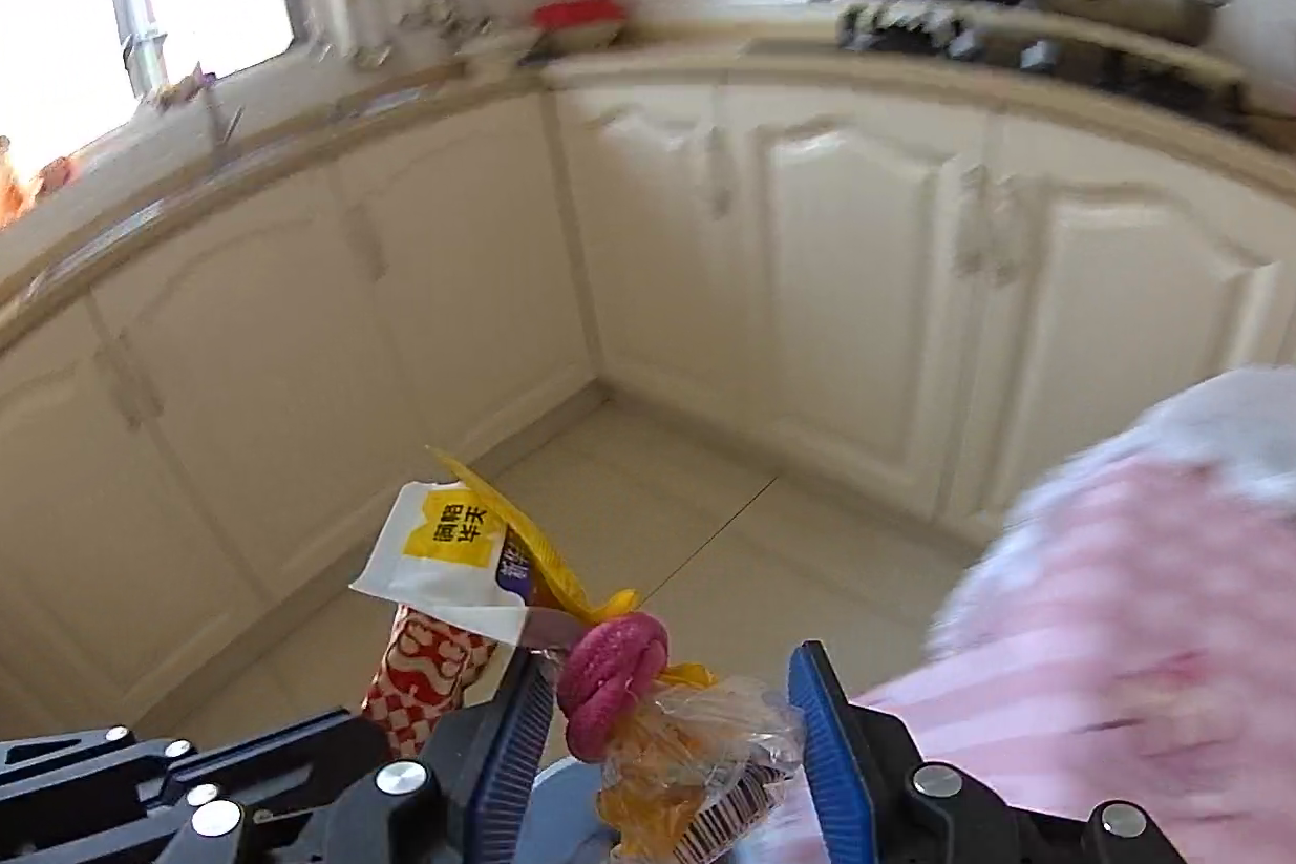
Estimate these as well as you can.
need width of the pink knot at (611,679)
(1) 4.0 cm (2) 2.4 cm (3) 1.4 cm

3

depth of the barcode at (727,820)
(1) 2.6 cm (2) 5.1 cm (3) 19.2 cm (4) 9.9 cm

4

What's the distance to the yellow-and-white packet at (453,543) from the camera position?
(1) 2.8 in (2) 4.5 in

2

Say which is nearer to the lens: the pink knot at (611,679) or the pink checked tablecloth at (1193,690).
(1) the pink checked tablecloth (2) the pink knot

2

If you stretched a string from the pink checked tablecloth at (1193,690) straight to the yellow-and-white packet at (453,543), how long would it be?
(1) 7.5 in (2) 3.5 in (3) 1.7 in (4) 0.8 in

1

